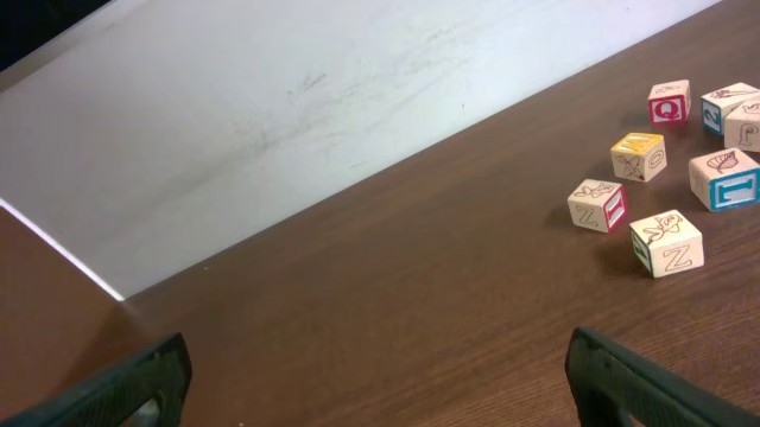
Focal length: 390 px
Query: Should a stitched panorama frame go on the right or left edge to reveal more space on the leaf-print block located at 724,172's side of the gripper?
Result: right
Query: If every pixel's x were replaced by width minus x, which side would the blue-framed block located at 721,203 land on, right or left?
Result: left
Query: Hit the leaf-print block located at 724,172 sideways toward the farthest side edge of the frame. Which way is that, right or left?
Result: left
